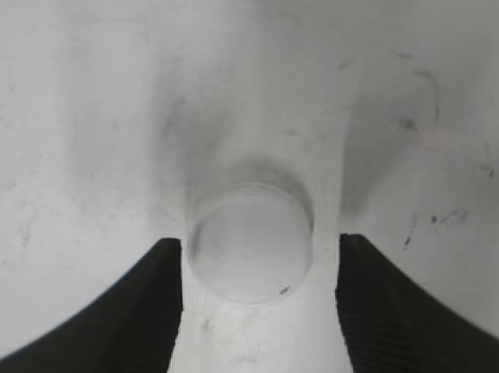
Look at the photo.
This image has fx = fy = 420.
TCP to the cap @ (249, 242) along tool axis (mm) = 9
